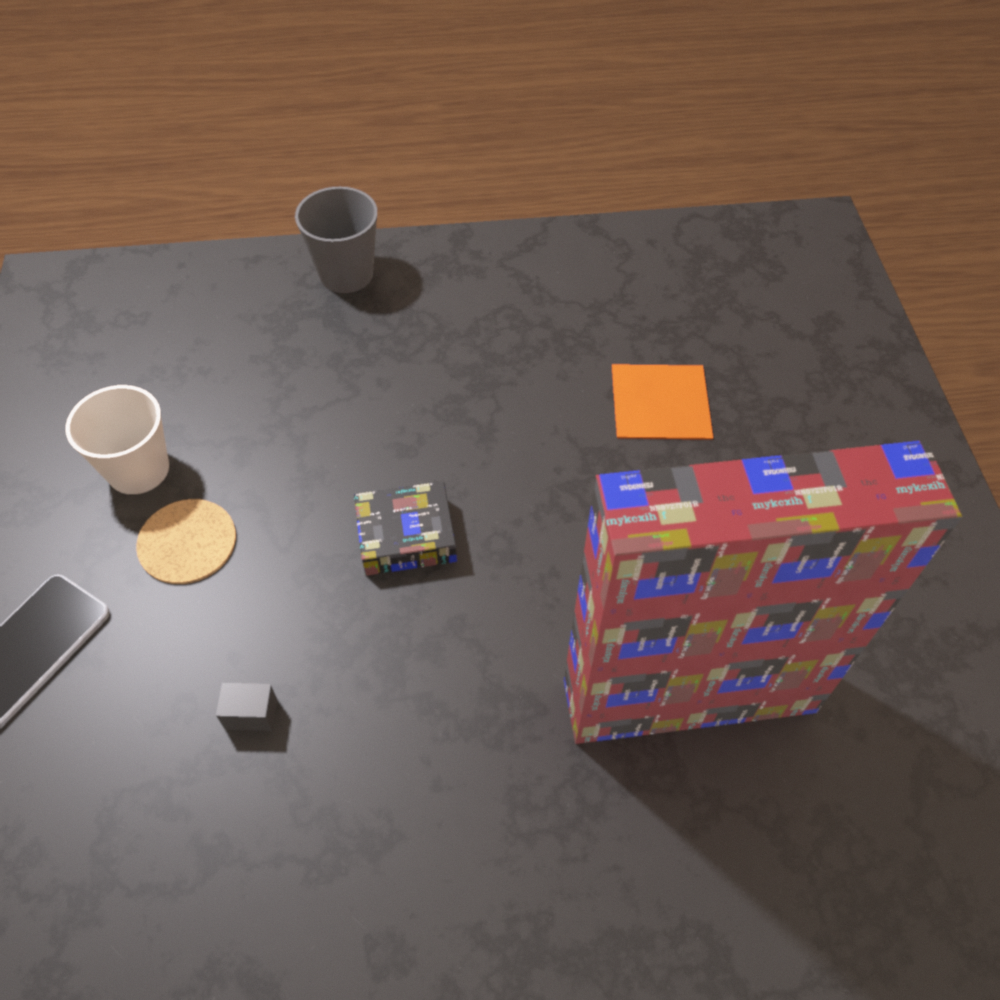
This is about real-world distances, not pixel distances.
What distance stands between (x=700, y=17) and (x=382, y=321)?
1.95 meters

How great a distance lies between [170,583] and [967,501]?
0.75 meters

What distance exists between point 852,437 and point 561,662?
0.39 metres

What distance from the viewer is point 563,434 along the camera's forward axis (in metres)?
0.97

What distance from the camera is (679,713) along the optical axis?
2.528 ft

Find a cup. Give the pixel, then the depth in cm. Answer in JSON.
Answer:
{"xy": [339, 221], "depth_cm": 107.9}

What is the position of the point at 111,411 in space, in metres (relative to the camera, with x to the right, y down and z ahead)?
(-0.367, -0.084, 0.920)

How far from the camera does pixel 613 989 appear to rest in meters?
0.70

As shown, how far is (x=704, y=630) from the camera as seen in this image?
0.65 m

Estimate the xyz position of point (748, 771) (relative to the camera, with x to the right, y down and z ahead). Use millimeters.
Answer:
(200, 219, 786)

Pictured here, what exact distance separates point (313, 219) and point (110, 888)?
68.6cm

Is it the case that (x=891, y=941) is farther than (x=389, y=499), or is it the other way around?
(x=389, y=499)

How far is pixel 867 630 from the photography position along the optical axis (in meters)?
0.68

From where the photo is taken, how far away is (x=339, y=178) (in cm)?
217.5

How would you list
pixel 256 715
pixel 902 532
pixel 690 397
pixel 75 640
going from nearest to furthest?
1. pixel 902 532
2. pixel 256 715
3. pixel 75 640
4. pixel 690 397

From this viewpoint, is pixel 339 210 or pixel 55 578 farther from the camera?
pixel 339 210

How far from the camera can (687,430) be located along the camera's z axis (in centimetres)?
97.5

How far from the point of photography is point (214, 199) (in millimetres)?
2131

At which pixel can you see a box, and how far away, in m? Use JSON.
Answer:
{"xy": [405, 528], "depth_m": 0.876}
